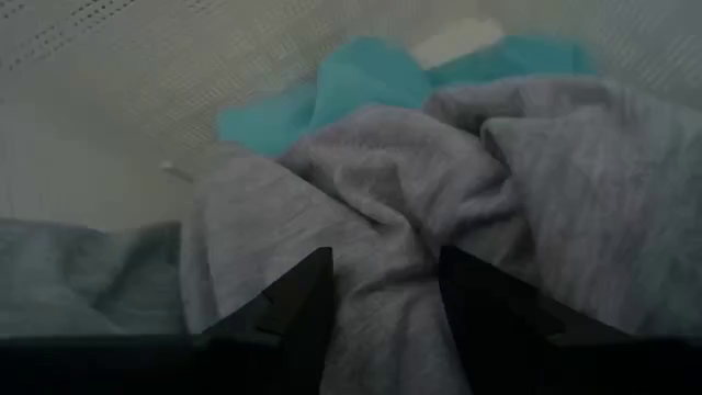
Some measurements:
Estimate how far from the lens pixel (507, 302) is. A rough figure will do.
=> The distance from the camera to pixel (507, 302) is 7 centimeters.
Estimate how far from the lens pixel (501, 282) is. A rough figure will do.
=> The distance from the camera to pixel (501, 282) is 8 centimeters.
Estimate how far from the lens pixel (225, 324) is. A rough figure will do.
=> The distance from the camera to pixel (225, 324) is 6 centimeters.
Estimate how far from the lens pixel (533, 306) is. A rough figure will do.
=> The distance from the camera to pixel (533, 306) is 7 centimeters.
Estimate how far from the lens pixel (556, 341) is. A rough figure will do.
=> The distance from the camera to pixel (556, 341) is 6 centimeters.
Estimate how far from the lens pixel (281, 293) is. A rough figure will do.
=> The distance from the camera to pixel (281, 293) is 7 centimeters.
